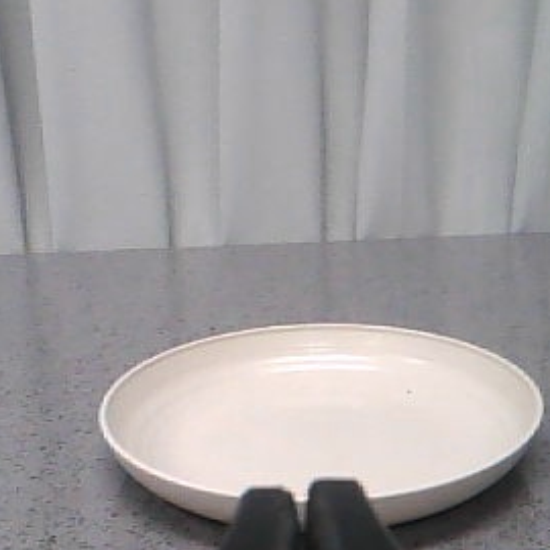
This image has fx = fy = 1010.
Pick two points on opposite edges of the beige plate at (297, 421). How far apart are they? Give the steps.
Physical span ≈ 18.8 cm
Edges: (100, 417), (536, 427)
Span in the image = sqrt((536 - 100)^2 + (427 - 417)^2) = 436 px
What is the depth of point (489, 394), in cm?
48.4
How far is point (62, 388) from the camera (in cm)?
55.5
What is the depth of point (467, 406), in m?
0.485
